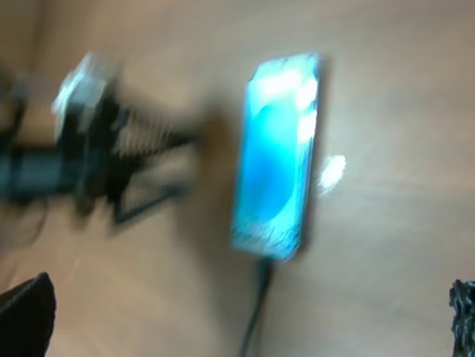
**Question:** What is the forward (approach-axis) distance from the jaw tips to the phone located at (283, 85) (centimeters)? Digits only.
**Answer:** 24.5

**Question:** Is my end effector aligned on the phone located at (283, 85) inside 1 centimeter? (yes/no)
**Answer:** no

